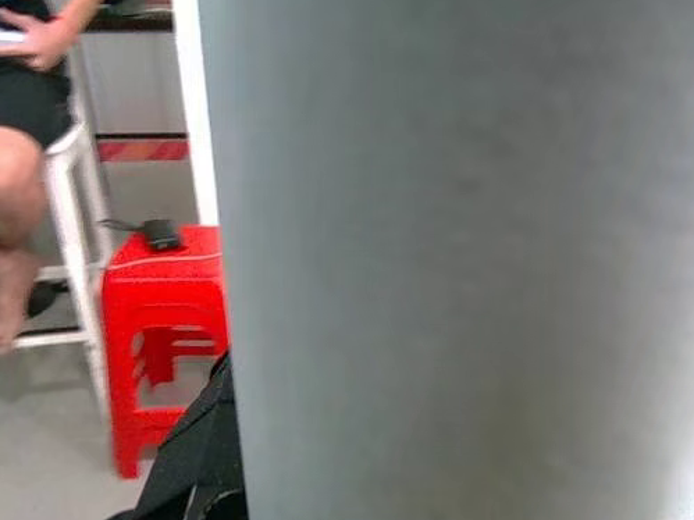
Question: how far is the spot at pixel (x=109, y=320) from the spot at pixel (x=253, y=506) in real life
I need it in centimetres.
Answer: 104.7 centimetres

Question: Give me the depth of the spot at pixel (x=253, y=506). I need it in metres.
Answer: 0.063 metres

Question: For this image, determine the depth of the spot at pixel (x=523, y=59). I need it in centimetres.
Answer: 4.1 centimetres

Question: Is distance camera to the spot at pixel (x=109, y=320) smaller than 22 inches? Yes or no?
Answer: No

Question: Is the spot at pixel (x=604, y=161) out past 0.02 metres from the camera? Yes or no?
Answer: Yes

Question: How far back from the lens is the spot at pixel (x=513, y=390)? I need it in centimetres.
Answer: 5.0 centimetres

